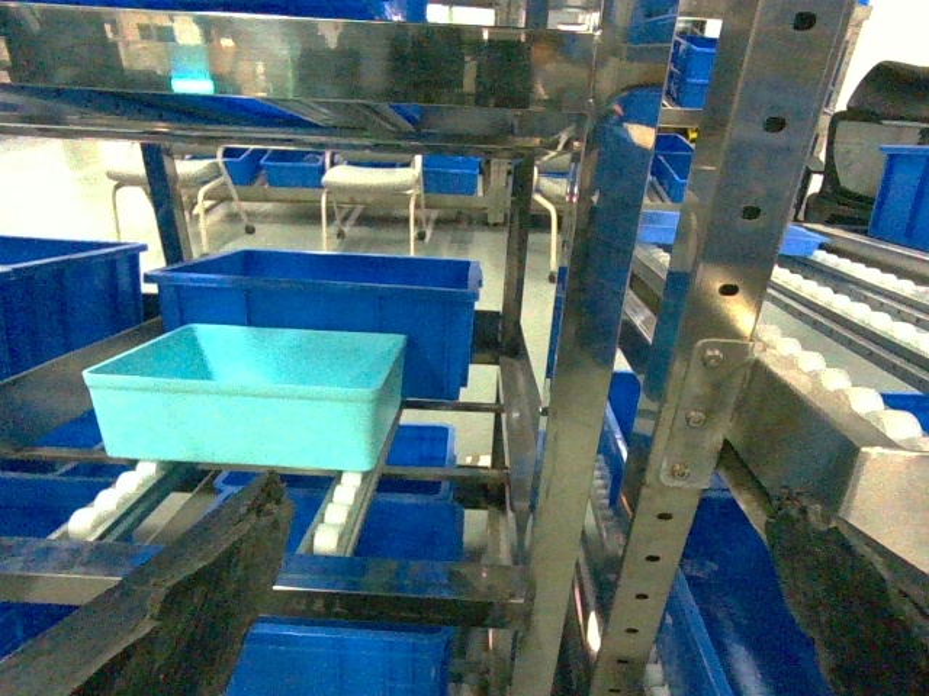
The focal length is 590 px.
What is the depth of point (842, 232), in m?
1.056
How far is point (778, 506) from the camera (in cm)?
9.7
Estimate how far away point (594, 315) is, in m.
0.353
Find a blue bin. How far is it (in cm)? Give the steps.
Location: (427, 318)
Edge pixels: (162, 309), (472, 331)
Size in the image = sqrt((472 - 162)**2 + (331 - 309)**2) = 311 px
Actual size ~ 45.7 cm
Depth = focal length * actual size / size in the image = 590 * 45.7 / 311 = 86.7 cm
